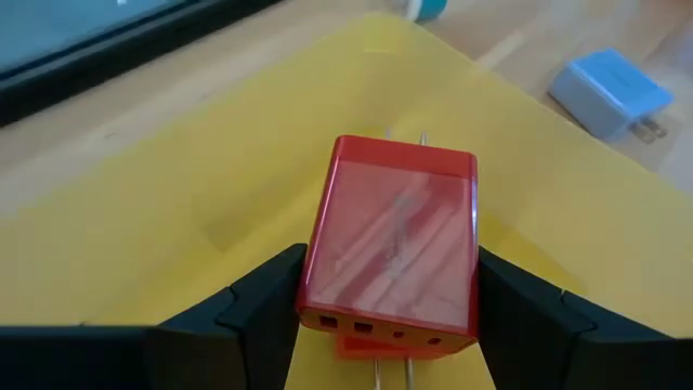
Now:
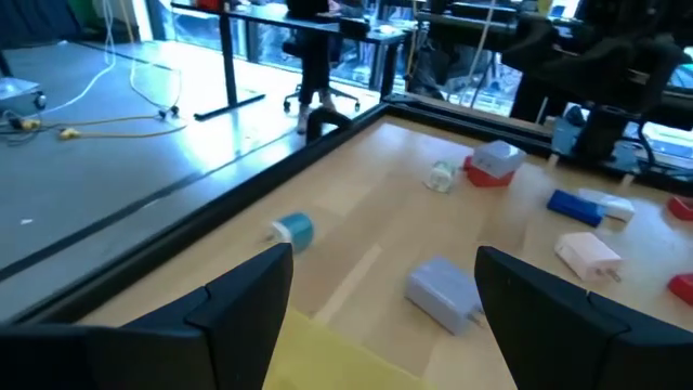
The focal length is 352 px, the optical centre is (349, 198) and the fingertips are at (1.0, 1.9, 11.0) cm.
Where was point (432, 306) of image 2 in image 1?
[584, 105]
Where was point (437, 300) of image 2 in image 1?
[598, 97]
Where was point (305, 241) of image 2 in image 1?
[435, 10]
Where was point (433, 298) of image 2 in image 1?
[592, 94]
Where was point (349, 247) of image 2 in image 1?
[484, 30]
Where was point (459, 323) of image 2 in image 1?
[617, 129]
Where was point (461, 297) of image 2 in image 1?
[633, 99]
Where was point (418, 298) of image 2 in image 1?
[565, 96]
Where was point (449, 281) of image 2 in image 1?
[620, 78]
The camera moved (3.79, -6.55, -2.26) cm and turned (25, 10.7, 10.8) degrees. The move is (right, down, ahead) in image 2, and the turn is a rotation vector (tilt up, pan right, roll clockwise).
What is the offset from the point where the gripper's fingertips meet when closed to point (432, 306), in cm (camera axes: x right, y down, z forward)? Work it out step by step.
Match in image 1: (584, 105)
Lens distortion: small
Without the rotation = (584, 105) rotated by (-25, -10.7, -10.8) degrees = (487, 231)
Disparity in y = 231 − 306 = -75 px
Pixels from centre = 231 − 198 = 33 px
Depth = (focal length × move down − pixels from centre × move ahead) ÷ disparity = (352 × (-6.55) − 33 × (-2.26)) ÷ (-75) = (-2305.6 − (-74.58)) ÷ (-75) = -2231.02 ÷ (-75) = 29.7 cm
Right of the camera = (x − centre x) × depth ÷ focal length = (432 − 349) × 29.7 ÷ 352 = 7.0 cm
Down from the camera = (y − centre y) × depth ÷ focal length = (306 − 198) × 29.7 ÷ 352 = 9.1 cm
Offset = (right, down, depth) − fingertips = (7.0, 9.1, 29.7) − (1.0, 1.9, 11.0) = (6.0, 7.2, 18.7) cm
Between the fingers? no
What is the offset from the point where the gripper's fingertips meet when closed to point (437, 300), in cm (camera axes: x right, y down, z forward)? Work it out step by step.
Match in image 1: (598, 97)
Lens distortion: small
Without the rotation = (598, 97) rotated by (-25, -10.7, -10.8) degrees = (495, 222)
Disparity in y = 222 − 300 = -78 px
Pixels from centre = 222 − 198 = 24 px
Depth = (focal length × move down − pixels from centre × move ahead) ÷ disparity = (352 × (-6.55) − 24 × (-2.26)) ÷ (-78) = (-2305.6 − (-54.24)) ÷ (-78) = -2251.36 ÷ (-78) = 28.9 cm
Right of the camera = (x − centre x) × depth ÷ focal length = (437 − 349) × 28.9 ÷ 352 = 7.2 cm
Down from the camera = (y − centre y) × depth ÷ focal length = (300 − 198) × 28.9 ÷ 352 = 8.4 cm
Offset = (right, down, depth) − fingertips = (7.2, 8.4, 28.9) − (1.0, 1.9, 11.0) = (6.2, 6.5, 17.9) cm
Between the fingers? no
